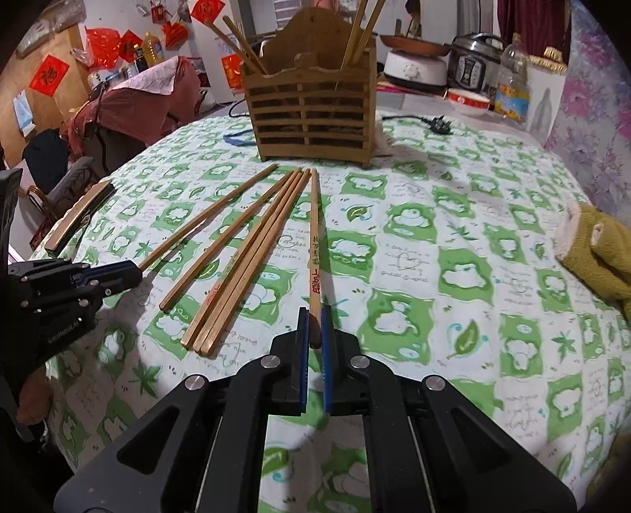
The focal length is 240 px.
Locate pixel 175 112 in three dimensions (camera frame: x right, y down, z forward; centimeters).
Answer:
(-112.9, -112.6, 146.8)

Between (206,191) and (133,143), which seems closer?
(206,191)

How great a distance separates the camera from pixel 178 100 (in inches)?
55.37

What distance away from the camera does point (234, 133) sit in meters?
0.378

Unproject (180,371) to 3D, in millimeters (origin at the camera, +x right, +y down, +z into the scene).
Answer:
(-83, 73, 119)

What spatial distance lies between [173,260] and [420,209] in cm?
22.3

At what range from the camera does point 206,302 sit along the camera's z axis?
149mm

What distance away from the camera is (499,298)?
131 mm

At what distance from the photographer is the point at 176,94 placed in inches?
52.33

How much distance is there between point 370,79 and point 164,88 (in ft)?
5.873

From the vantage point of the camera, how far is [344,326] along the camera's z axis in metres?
0.137

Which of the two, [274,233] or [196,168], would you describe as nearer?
[274,233]

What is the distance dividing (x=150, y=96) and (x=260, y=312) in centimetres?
180.2

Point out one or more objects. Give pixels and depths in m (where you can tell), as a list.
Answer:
- power plug (440, 122): 0.332 m
- plush toy (600, 245)
- slatted wooden holder (312, 115): 0.238 m
- loose chopsticks (245, 257): 0.177 m

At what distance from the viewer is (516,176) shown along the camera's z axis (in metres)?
0.240

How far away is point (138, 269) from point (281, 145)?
0.696ft

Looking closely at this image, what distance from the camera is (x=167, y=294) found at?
0.511 feet

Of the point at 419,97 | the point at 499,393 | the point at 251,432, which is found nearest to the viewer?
the point at 251,432
